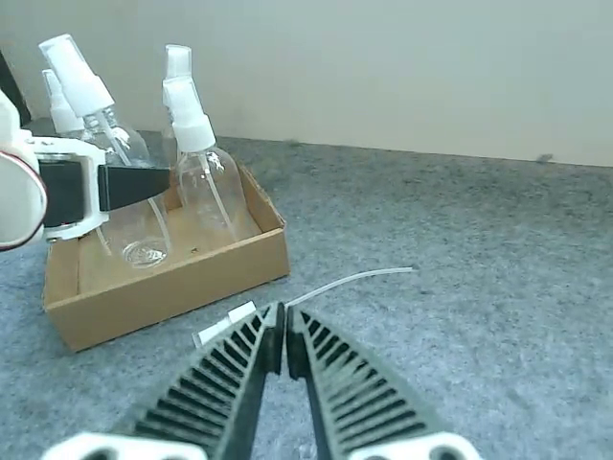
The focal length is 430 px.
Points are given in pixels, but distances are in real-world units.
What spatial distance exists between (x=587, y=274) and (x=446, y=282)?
9.2cm

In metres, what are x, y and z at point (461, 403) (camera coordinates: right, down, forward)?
(0.074, 0.089, 0.224)

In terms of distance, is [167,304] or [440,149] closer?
[167,304]

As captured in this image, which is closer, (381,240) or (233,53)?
(381,240)

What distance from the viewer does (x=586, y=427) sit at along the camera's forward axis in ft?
0.680

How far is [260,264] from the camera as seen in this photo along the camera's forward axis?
30.1 centimetres

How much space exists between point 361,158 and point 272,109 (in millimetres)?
128

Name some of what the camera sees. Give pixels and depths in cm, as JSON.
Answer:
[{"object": "pale wall", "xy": [431, 67], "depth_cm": 41.1}]

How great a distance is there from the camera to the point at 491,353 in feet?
0.812

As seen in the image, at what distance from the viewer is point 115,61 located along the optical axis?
22.19 inches

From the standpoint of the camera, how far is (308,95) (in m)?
0.479

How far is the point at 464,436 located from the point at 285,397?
9.3 centimetres

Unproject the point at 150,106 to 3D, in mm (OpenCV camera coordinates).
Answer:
(-224, -166, 582)

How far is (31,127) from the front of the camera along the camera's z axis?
66.3 cm

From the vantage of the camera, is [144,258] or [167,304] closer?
[167,304]

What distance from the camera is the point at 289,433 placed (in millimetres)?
221

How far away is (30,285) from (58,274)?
62mm

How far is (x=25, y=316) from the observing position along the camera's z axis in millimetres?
314
